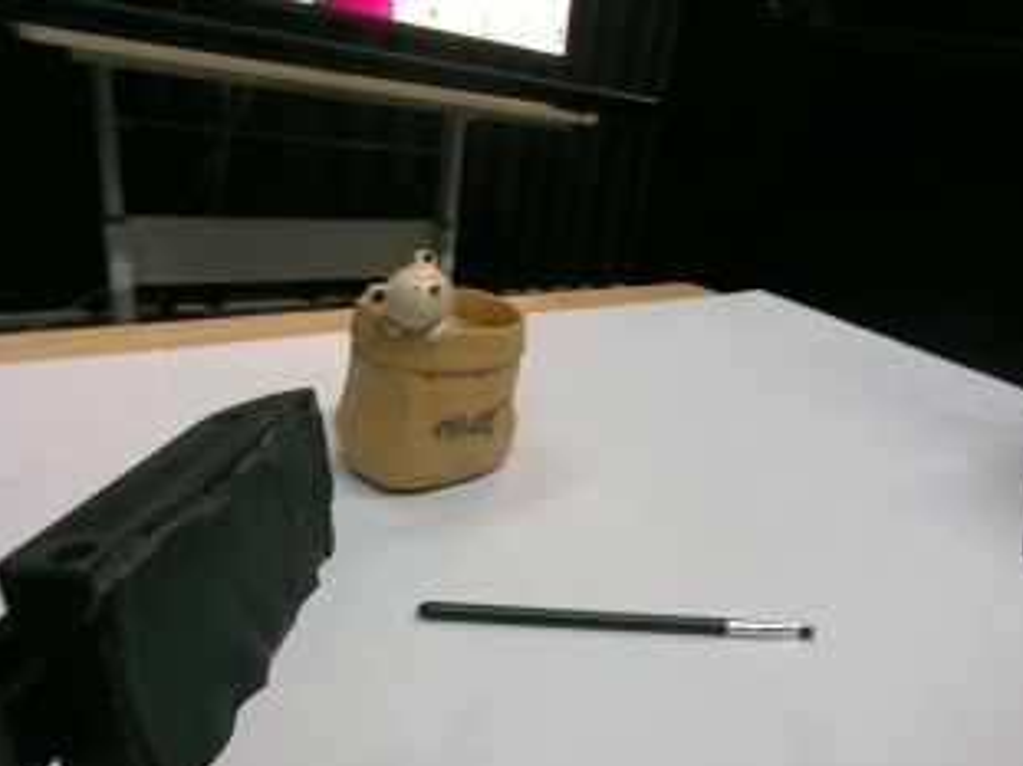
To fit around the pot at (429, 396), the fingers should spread 7.4 cm.
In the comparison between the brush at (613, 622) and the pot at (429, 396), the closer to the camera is the brush.
